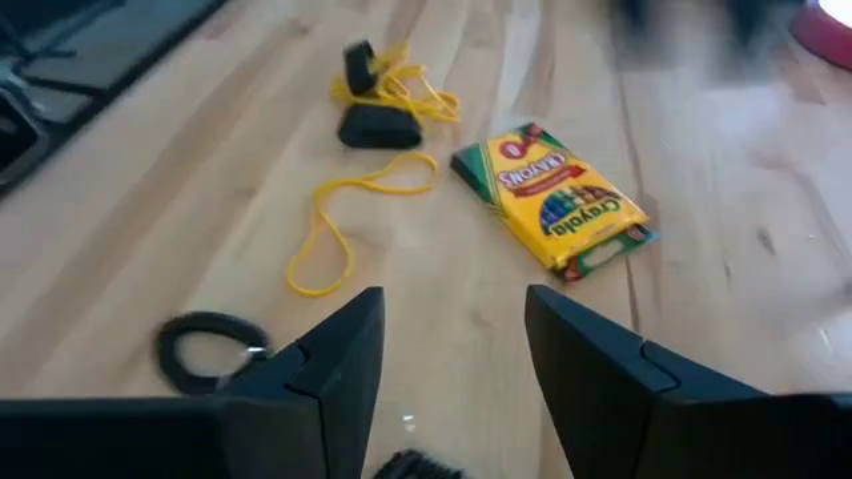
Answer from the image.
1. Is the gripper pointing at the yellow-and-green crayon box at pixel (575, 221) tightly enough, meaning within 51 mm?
No.
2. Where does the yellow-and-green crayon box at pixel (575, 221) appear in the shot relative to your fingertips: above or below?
Above.
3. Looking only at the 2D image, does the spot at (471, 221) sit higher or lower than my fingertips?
Higher.
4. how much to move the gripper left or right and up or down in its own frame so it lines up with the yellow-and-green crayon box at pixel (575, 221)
74 mm right, 21 mm down.
